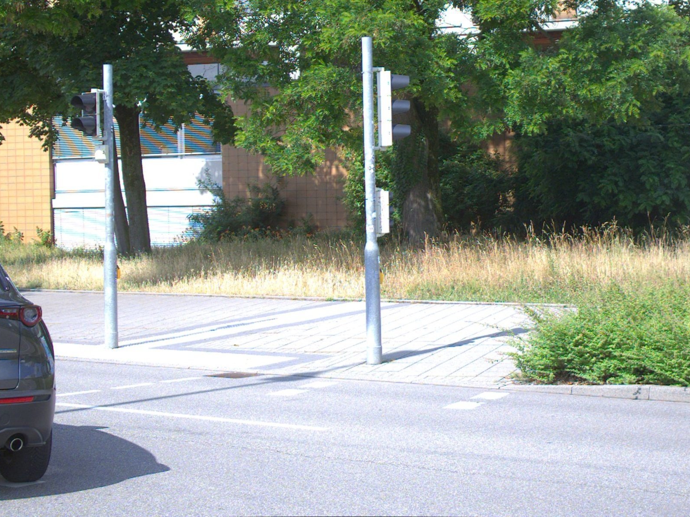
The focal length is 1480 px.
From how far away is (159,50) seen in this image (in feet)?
83.4

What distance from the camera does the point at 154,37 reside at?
25537 millimetres

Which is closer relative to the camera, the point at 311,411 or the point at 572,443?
the point at 572,443

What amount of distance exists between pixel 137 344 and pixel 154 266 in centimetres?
1063

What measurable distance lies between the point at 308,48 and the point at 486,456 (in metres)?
15.2

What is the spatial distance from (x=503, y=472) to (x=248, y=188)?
108 feet

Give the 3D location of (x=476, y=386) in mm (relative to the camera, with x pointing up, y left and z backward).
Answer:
(-1216, -1255, -14094)

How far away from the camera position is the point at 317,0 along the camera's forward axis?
24607 mm

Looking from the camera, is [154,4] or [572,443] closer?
[572,443]

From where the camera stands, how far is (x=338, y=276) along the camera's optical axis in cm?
2551

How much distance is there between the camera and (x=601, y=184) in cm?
3081

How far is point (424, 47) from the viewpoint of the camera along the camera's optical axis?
24459 mm

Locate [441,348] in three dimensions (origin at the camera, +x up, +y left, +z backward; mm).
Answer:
(-1034, -1119, -17071)

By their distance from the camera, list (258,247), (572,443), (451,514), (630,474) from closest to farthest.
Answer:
(451,514)
(630,474)
(572,443)
(258,247)

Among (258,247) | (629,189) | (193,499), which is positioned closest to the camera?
(193,499)

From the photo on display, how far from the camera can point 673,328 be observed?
13.4 meters

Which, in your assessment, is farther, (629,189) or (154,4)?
(629,189)

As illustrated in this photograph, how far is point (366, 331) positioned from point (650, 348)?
622 cm

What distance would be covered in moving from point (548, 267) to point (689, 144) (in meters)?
8.22

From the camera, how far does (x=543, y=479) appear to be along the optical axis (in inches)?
354

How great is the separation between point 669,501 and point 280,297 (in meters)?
16.0

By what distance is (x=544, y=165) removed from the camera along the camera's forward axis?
104 ft

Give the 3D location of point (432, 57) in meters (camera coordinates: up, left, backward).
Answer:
(3.30, -1.45, -24.35)
